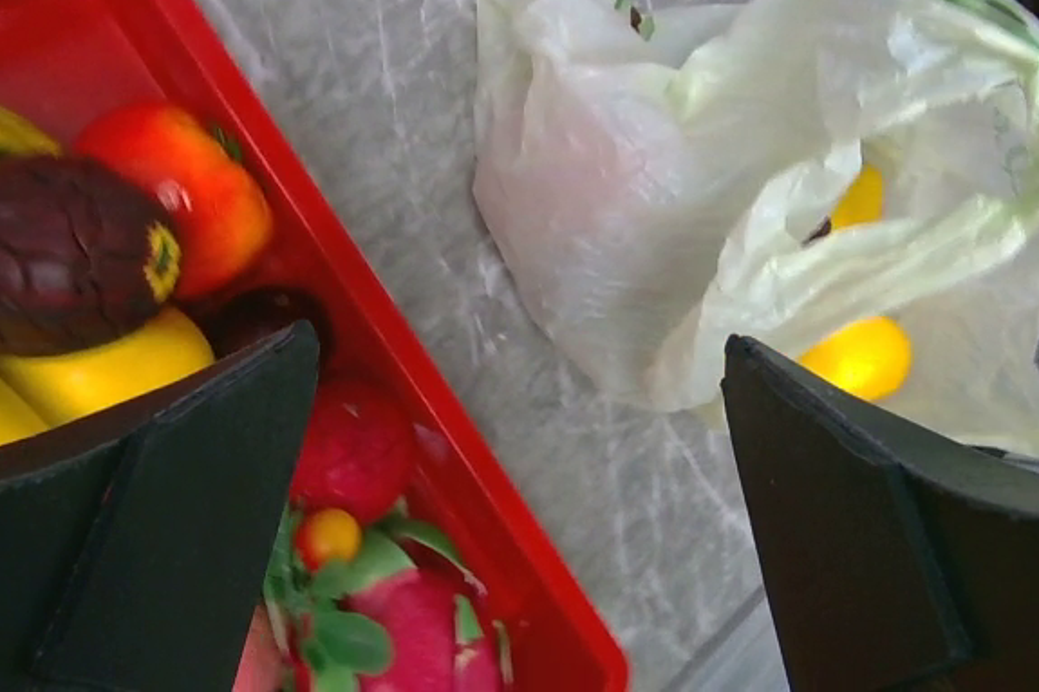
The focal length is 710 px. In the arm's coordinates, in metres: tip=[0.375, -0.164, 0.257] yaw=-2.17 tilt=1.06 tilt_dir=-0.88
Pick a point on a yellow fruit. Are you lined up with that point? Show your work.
Yellow fruit: at (73, 385)
Spot straight below the gripper: (341, 341)
Error right in the picture ≈ -0.100 m
Error up in the picture ≈ -0.016 m
Picture right, in the arm's axes = (cos(yaw), sin(yaw)) = (cos(-2.17), sin(-2.17)) = (-0.564, -0.826)
Picture up, in the arm's axes = (-sin(yaw), cos(yaw)) = (0.826, -0.564)
Move = error right × picture right + error up × picture up = -0.100 × (-0.564, -0.826) + (-0.016) × (0.826, -0.564) = (0.043, 0.092) m
New position = tip + move = (0.375, -0.164) + (0.043, 0.092) = (0.418, -0.072) m
Distance to move = √(0.043² + 0.092²) = 0.102 m
Lined up (within 0.02 m)? 0.102 ≥ 0.02, so no
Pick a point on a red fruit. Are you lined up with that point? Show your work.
Red fruit: at (358, 452)
Spot straight below the gripper: (341, 341)
Error right in the picture ≈ 0.002 m
Error up in the picture ≈ -0.046 m
Picture right, in the arm's axes = (cos(yaw), sin(yaw)) = (cos(-2.17), sin(-2.17)) = (-0.564, -0.826)
Picture up, in the arm's axes = (-sin(yaw), cos(yaw)) = (0.826, -0.564)
Move = error right × picture right + error up × picture up = 0.002 × (-0.564, -0.826) + (-0.046) × (0.826, -0.564) = (-0.039, 0.024) m
New position = tip + move = (0.375, -0.164) + (-0.039, 0.024) = (0.336, -0.140) m
Distance to move = √((-0.039)² + 0.024²) = 0.046 m
Lined up (within 0.02 m)? 0.046 ≥ 0.02, so no
